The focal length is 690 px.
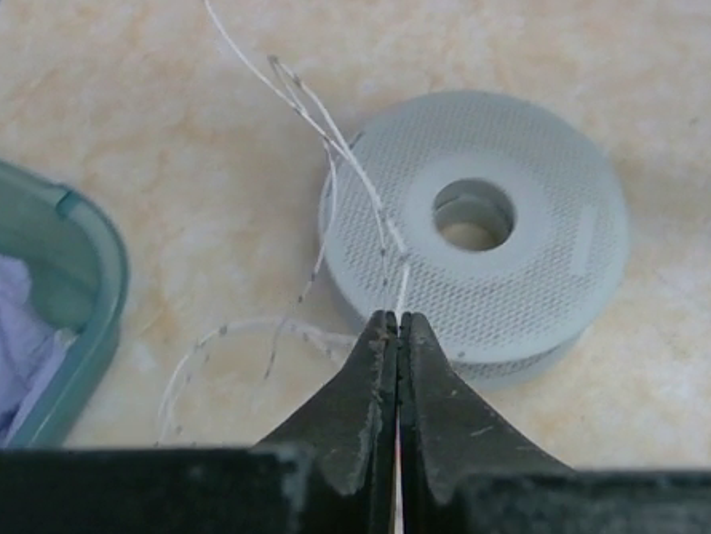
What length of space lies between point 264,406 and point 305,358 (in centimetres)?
4.2

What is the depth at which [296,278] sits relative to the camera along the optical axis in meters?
0.503

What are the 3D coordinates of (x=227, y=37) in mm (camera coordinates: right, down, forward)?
(-110, -198, 597)

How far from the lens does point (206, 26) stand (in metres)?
0.609

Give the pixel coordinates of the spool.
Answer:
(475,235)

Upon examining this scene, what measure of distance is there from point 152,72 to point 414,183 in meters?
0.272

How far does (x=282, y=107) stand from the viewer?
56.8cm

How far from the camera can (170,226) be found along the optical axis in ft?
1.725

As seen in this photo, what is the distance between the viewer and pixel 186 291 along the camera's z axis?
1.650 ft

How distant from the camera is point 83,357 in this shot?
0.400m

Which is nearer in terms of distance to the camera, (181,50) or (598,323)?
(598,323)

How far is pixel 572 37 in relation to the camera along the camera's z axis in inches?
23.03

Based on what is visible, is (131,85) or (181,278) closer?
(181,278)

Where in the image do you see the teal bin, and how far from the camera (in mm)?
[95, 259], 446 mm

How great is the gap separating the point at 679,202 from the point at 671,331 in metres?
0.107

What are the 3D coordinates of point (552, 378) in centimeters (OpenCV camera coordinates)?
(13.4, 7.5, 46.3)

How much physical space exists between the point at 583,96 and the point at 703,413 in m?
0.267

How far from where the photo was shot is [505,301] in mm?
416

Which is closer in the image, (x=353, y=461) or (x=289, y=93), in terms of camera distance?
(x=353, y=461)

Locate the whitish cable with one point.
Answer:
[337, 144]
